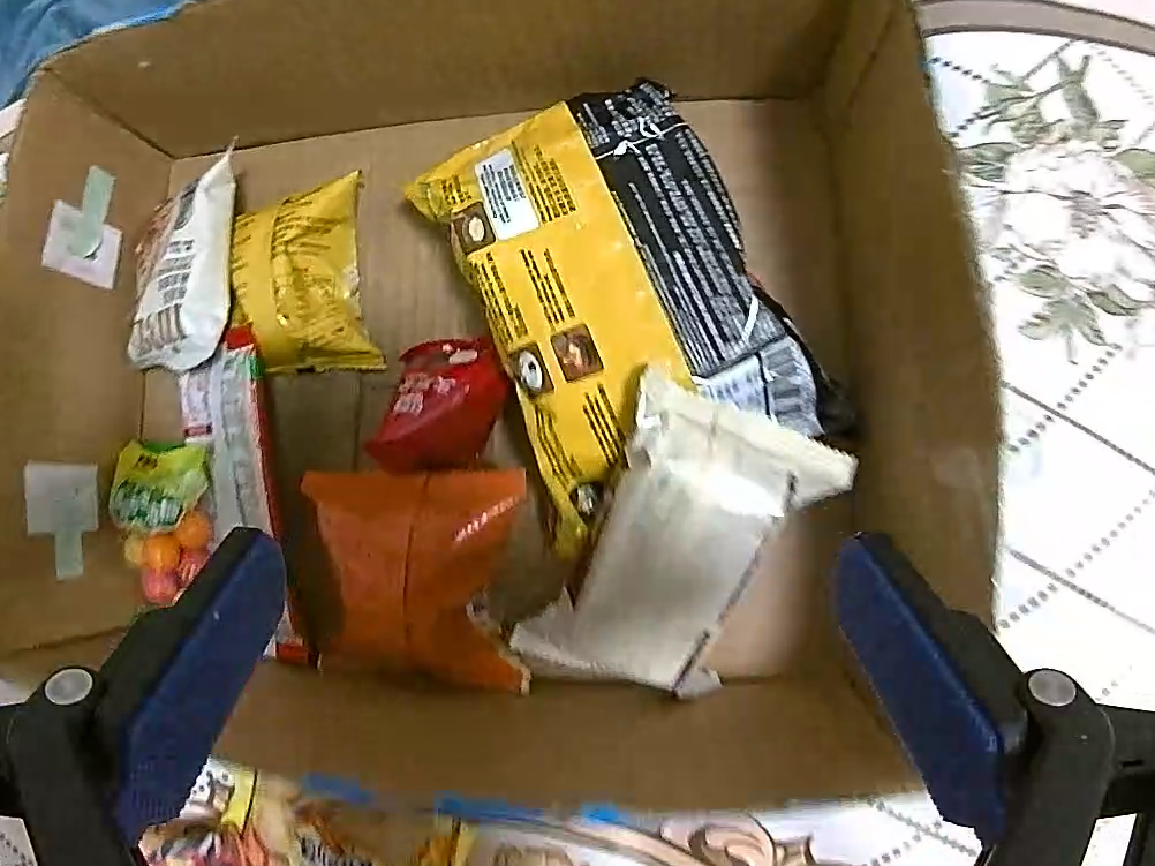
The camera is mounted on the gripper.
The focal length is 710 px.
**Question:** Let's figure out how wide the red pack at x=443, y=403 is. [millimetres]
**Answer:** 37 mm

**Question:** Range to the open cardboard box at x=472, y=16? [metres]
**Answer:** 0.223 m

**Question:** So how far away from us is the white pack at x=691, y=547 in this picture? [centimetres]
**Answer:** 19.5 cm

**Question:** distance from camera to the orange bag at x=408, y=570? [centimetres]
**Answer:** 21.5 cm

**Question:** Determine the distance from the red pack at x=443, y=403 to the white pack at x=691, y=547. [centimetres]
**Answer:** 9.4 cm

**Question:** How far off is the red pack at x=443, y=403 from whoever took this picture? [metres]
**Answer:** 0.235 m

